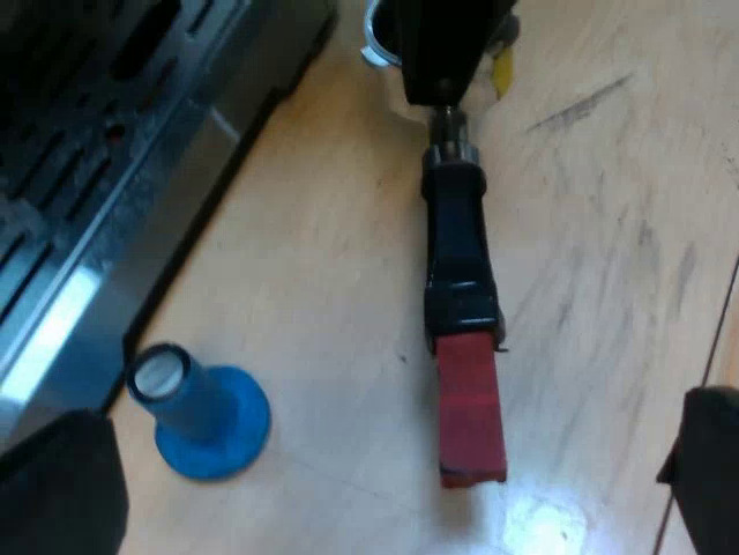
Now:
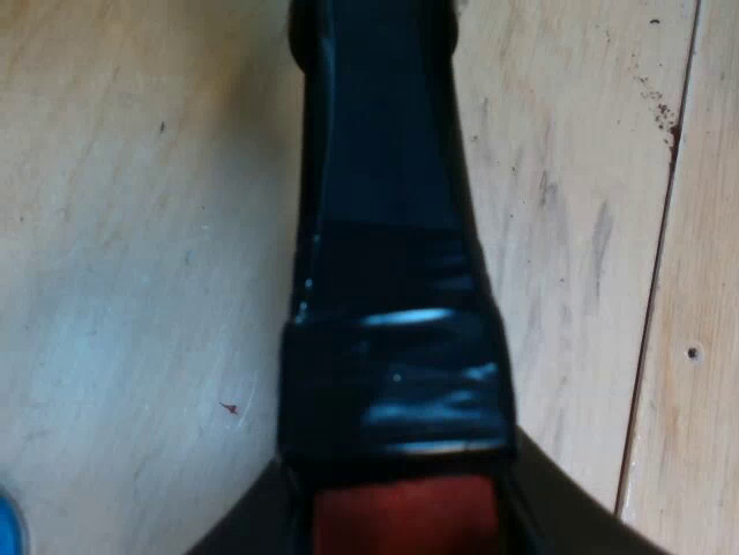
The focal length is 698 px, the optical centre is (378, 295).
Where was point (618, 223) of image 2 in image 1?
[700, 259]
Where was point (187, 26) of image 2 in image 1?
[400, 125]
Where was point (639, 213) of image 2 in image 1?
[718, 253]
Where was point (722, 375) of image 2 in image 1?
out of view
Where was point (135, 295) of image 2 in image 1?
[351, 286]
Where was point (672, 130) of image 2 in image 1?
out of view
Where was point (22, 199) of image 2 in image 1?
[291, 226]
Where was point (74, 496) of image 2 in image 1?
[303, 402]
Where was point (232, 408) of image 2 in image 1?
[405, 360]
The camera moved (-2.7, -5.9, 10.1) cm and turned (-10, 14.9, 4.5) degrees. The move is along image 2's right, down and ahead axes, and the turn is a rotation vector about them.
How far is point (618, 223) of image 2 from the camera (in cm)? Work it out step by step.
Match in image 1: (700, 259)
Lens distortion: small
With the camera's turn undone = (700, 259) rotated by (10, -14.9, -4.5) degrees = (496, 125)
Disparity in x = 496 − 618 = -122 px
Pixels from centre = 496 − 378 = 118 px
Depth = (focal length × move right − pixels from centre × move ahead) / disparity = (698 × (-2.7) − 118 × 10.1) / (-122) = (-1884.6 − 1191.8) / (-122) = -3076.4 / (-122) = 25.2 cm
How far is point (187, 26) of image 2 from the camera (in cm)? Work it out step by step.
Match in image 1: (400, 125)
Lens distortion: small
With the camera's turn undone = (400, 125) rotated by (10, -14.9, -4.5) degrees = (191, -13)
Disparity in y = -13 − 26 = -39 px
Pixels from centre = -13 − 295 = -308 px
Depth = (focal length × move down − pixels from centre × move ahead) / disparity = (698 × (-5.9) − (-308) × 10.1) / (-39) = (-4118.2 − (-3110.8)) / (-39) = -1007.4 / (-39) = 25.8 cm
